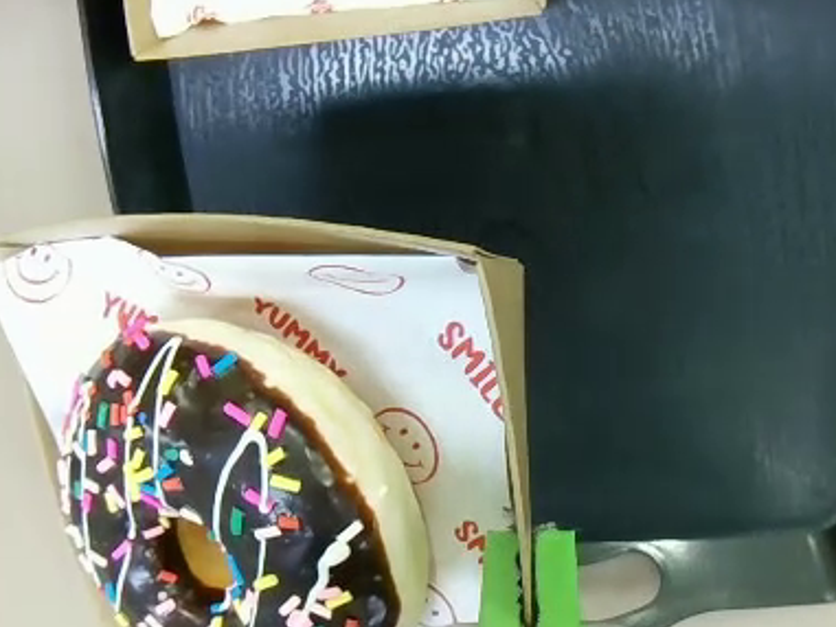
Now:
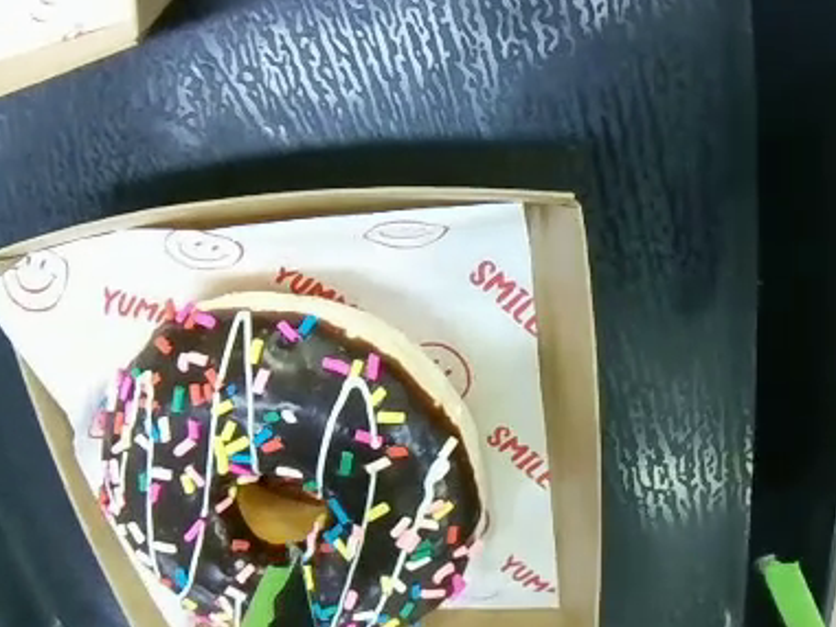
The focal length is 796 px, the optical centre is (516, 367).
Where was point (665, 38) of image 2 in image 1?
out of view
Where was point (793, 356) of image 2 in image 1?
out of view
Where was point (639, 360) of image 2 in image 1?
[808, 273]
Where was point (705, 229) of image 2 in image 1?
out of view
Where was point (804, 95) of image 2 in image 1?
out of view
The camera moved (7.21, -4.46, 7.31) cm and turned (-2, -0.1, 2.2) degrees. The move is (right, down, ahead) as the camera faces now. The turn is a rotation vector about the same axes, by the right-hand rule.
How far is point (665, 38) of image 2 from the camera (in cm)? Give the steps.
Same point in image 1: out of view, so can't triangulate
Depth by eye ≈ 15.6 cm
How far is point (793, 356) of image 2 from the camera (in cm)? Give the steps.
Same point in image 1: out of view, so can't triangulate
Depth by eye ≈ 17.9 cm
